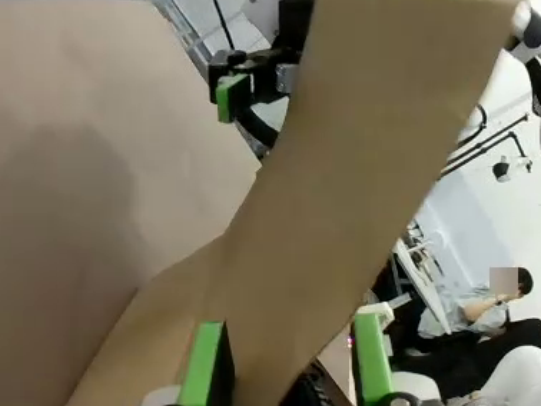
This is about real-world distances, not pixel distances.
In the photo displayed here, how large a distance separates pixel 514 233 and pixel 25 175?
3.71 m

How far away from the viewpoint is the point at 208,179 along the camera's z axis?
605mm

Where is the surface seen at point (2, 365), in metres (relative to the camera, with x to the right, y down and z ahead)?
(-0.138, 0.083, 0.234)

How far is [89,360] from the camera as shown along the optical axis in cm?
29.3

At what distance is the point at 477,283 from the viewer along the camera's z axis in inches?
91.53

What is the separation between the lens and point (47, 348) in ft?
0.88

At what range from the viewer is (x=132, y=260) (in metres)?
0.39

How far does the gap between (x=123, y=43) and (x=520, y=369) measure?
0.77m

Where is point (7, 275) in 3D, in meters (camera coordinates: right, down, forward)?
(-0.150, 0.041, 0.269)

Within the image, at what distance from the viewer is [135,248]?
0.40 m

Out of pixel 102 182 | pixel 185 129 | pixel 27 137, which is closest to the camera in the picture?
pixel 27 137

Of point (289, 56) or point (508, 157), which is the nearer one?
point (289, 56)

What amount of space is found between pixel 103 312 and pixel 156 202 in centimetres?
15.9

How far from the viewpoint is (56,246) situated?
319mm

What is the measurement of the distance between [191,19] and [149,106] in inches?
133.15

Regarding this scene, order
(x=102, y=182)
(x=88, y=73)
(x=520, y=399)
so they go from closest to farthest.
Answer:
(x=102, y=182)
(x=88, y=73)
(x=520, y=399)

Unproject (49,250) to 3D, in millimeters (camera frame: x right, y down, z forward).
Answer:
(-142, 30, 311)

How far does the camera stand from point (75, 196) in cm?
36.3

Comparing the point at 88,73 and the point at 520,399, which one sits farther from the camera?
the point at 520,399

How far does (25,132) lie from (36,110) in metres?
0.03

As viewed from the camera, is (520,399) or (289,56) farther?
(520,399)

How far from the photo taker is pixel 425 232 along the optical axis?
2518mm

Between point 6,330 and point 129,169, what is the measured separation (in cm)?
22.8
